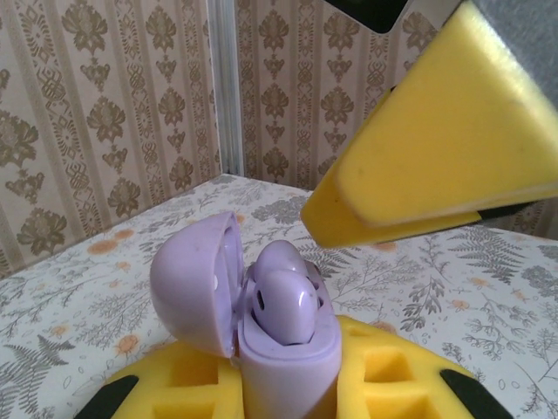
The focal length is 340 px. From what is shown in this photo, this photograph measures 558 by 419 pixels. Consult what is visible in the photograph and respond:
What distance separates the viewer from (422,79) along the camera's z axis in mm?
60

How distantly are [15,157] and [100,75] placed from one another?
176 mm

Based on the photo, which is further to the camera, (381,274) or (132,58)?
(132,58)

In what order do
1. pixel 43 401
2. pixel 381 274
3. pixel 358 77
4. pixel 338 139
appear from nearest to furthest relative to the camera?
1. pixel 43 401
2. pixel 381 274
3. pixel 358 77
4. pixel 338 139

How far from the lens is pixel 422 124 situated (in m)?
0.061

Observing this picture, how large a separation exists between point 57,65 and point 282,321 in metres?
0.561

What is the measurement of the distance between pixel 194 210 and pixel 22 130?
0.270 meters

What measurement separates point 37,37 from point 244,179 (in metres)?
0.420

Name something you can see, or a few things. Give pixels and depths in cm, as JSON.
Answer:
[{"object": "charging case", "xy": [292, 362], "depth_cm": 5.8}]

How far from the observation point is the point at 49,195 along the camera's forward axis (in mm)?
493

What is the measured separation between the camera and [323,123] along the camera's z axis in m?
0.685

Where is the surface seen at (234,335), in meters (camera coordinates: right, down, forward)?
(-0.009, 0.024, 0.066)

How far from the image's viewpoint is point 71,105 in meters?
0.497

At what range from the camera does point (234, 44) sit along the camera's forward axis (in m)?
0.713

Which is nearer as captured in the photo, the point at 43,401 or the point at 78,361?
the point at 43,401

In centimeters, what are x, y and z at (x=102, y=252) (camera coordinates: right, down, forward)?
(-25.7, 6.1, 48.2)

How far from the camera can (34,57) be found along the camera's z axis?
44.5 cm

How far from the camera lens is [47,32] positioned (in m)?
0.452
